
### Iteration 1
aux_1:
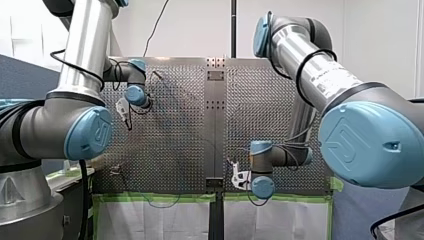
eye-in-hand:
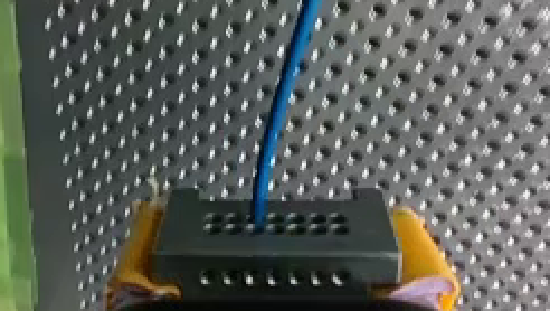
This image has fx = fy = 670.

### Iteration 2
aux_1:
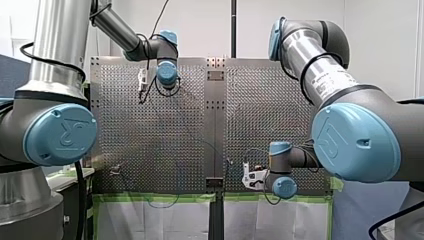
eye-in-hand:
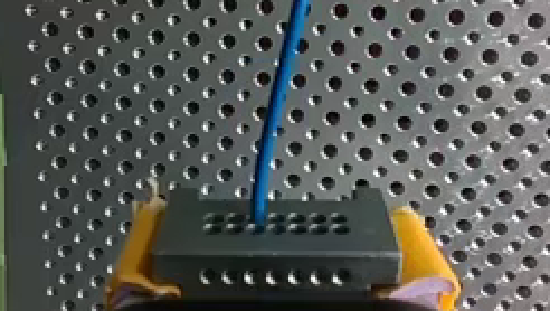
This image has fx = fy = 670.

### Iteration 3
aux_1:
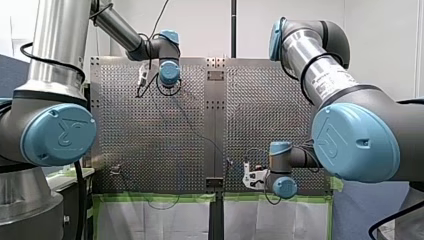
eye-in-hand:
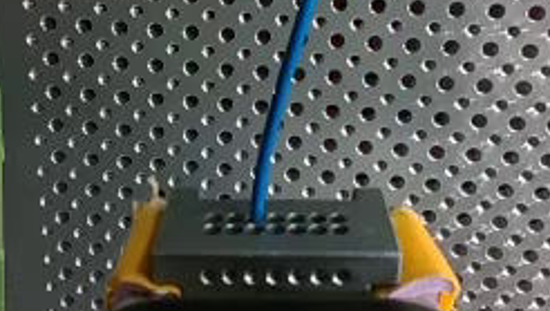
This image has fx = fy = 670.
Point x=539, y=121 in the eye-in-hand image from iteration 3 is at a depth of 36.9 centimeters.
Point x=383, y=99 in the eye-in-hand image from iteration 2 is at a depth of 37.2 centimeters.
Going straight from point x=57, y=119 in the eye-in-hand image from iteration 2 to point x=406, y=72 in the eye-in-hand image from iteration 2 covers 20.2 centimeters.
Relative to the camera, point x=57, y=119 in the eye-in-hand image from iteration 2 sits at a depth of 39.3 centimeters.
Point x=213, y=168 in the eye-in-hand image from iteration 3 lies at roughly 39.6 centimeters from the camera.
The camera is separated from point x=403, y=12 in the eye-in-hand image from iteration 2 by 35.4 centimeters.
